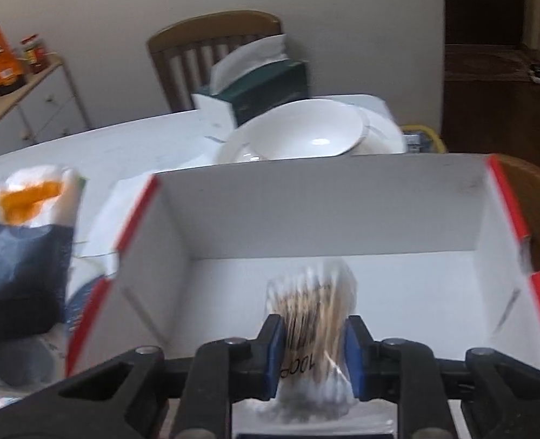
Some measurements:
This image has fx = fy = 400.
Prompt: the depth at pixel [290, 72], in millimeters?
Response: 537 millimeters

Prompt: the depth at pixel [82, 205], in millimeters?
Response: 526 millimeters

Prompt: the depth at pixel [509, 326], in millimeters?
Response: 221 millimeters

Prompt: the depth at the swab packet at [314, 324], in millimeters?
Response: 136 millimeters

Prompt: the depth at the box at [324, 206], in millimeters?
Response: 327 millimeters

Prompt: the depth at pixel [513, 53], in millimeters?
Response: 2363 millimeters

